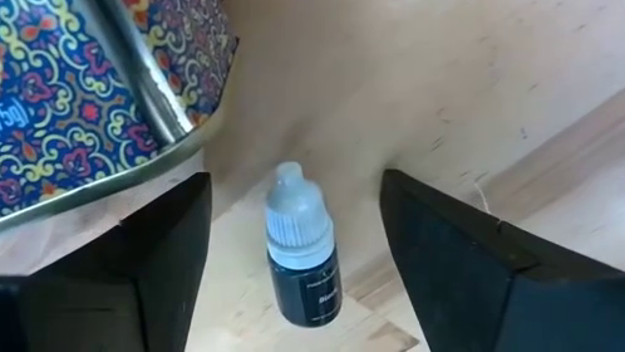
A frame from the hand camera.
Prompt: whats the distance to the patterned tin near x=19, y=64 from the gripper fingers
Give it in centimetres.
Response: 7.7 centimetres

